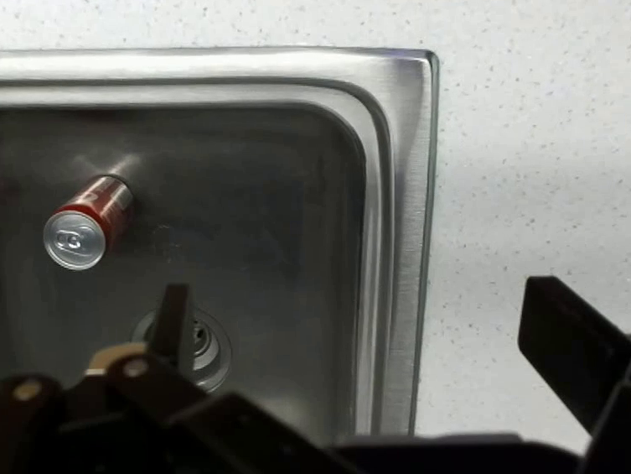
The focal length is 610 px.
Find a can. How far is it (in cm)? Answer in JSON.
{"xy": [85, 226], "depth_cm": 51.8}
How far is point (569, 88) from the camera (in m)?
0.42
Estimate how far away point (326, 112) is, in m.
0.45
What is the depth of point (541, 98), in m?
0.43
